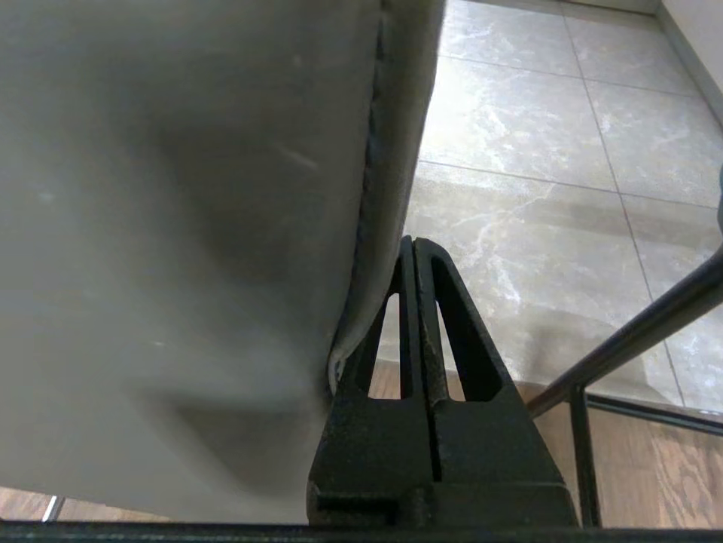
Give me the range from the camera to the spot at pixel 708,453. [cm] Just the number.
83.0
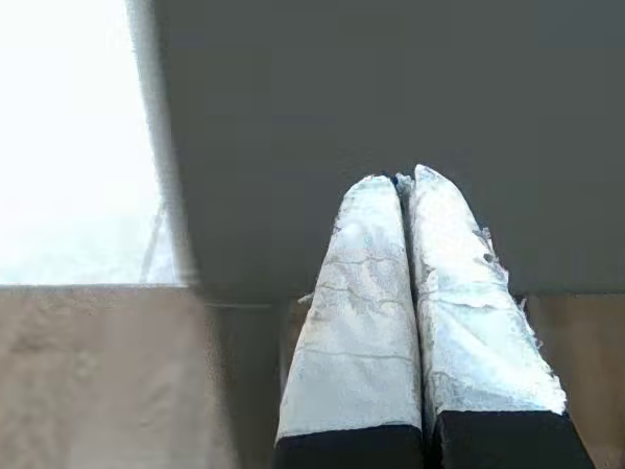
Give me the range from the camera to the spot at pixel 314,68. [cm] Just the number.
28.0
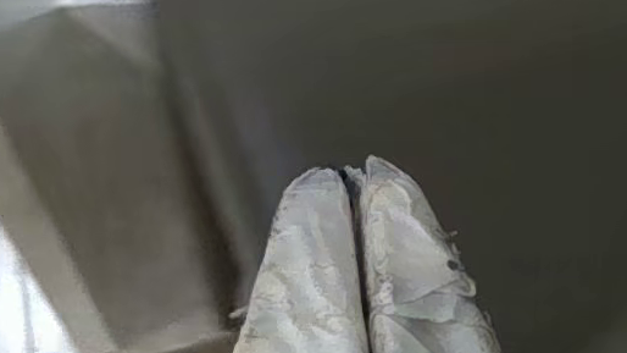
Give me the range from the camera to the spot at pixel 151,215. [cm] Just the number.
100.3
